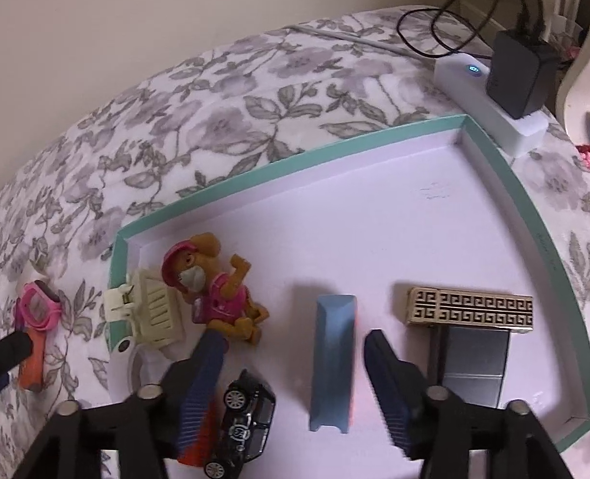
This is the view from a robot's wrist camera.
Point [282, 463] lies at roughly 13.8 centimeters from the camera.
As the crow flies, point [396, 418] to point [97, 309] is 25.4 centimeters.
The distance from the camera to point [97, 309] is 21.9 centimeters.
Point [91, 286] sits 23.2 centimeters from the camera.
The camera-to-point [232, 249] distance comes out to 20.6 centimeters.
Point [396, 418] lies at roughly 7.4 centimeters from the camera.
